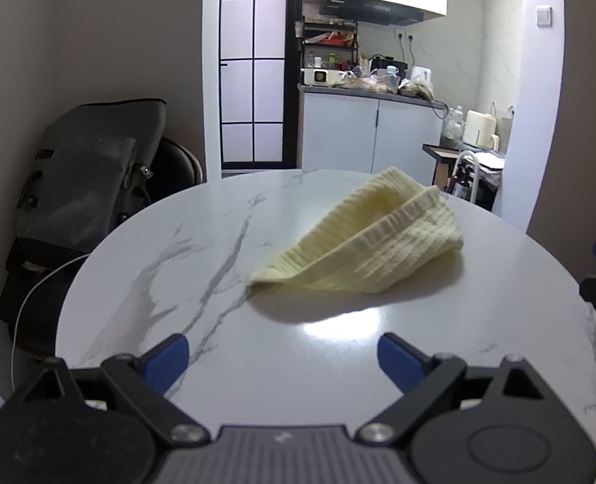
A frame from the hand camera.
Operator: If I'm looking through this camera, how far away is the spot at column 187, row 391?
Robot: 168 mm
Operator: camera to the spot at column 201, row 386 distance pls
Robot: 173 mm
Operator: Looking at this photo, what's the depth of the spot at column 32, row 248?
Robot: 535 mm
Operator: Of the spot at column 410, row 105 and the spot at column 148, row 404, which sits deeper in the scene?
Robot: the spot at column 410, row 105
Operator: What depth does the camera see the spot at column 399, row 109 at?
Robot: 1923 mm
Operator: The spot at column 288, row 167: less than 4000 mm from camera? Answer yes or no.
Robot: yes
